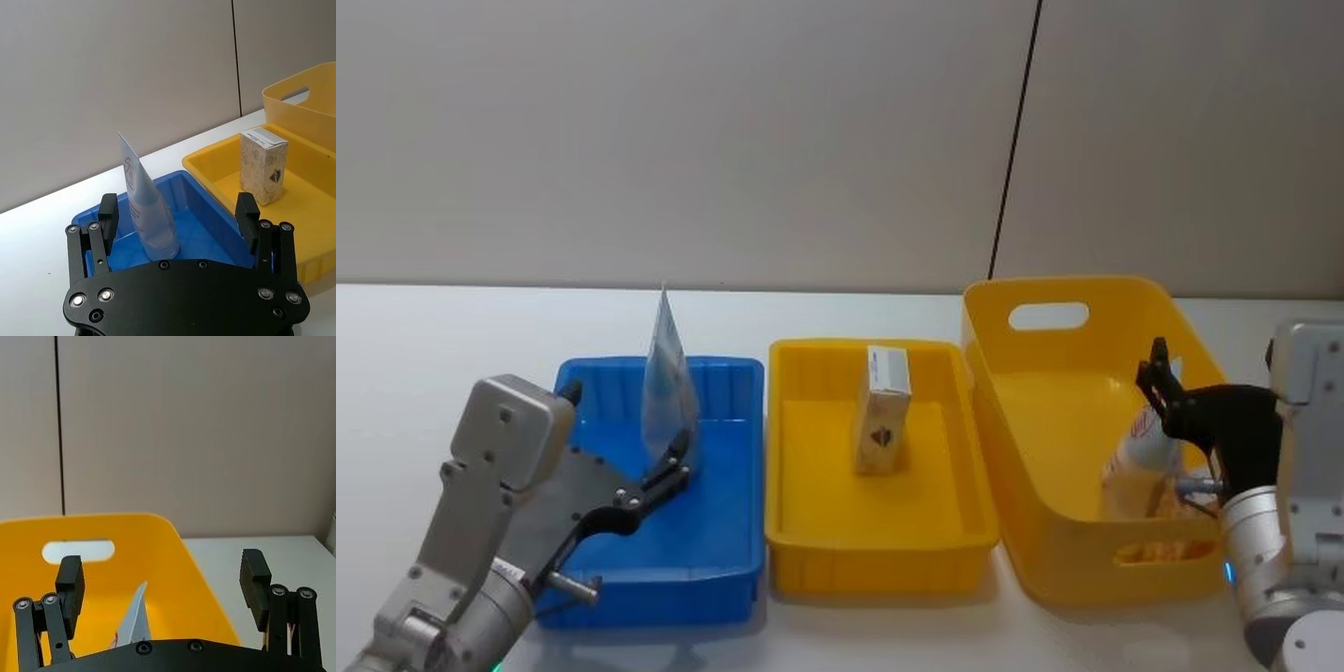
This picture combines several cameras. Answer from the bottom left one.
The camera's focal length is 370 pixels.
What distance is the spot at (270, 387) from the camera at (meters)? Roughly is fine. About 0.46 meters from the camera.
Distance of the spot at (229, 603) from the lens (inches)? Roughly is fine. Approximately 17 inches.
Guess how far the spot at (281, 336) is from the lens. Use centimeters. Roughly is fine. Looks like 44 centimeters.
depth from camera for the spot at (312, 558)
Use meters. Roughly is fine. Roughly 0.53 meters from the viewpoint.
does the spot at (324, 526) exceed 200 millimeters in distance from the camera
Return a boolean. True
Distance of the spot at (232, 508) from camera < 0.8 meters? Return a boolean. True
